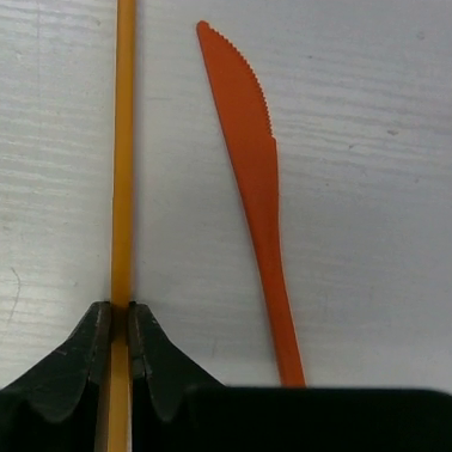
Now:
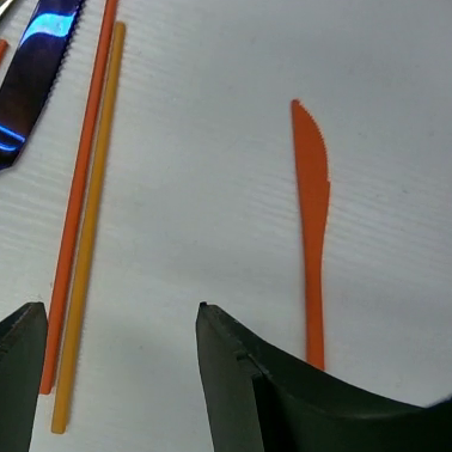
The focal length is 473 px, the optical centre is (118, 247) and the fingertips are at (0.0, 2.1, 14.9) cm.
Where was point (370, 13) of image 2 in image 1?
out of view
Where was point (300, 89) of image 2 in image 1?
[207, 1]
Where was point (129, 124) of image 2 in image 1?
out of view
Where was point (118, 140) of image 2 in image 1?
out of view
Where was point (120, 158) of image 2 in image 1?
out of view
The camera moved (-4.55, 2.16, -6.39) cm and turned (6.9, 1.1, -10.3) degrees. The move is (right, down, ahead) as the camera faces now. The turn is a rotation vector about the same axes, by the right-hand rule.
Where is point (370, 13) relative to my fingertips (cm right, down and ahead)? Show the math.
Same point in image 1: out of view, so can't triangulate
Depth ≈ 19.1 cm
Right of the camera ≈ 10.3 cm
Down from the camera ≈ -9.6 cm
From the fingertips = (right, down, depth) − fingertips = (10.3, -9.6, 19.1) − (0.0, 2.1, 14.9) = (10.3, -11.7, 4.2) cm
Between the fingers? no
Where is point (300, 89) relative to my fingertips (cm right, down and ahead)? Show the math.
Same point in image 1: (207, 1)
Lens distortion: small
With the camera's turn undone = (207, 1) rotated by (-6.9, -1.1, 10.3) degrees = (229, 88)
Disparity in x = 229 − 300 = -71 px
Pixels from centre = 229 − 118 = 111 px
Depth = (focal length × move right − pixels from centre × move ahead) / disparity = (473 × (-4.55) − 111 × (-6.39)) / (-71) = (-2152.15 − (-709.29)) / (-71) = -1442.86 / (-71) = 20.3 cm
Right of the camera = (x − centre x) × depth / focal length = (300 − 118) × 20.3 / 473 = 7.8 cm
Down from the camera = (y − centre y) × depth / focal length = (89 − 247) × 20.3 / 473 = -6.8 cm
From the fingertips = (right, down, depth) − fingertips = (7.8, -6.8, 20.3) − (0.0, 2.1, 14.9) = (7.8, -8.9, 5.4) cm
Between the fingers? no
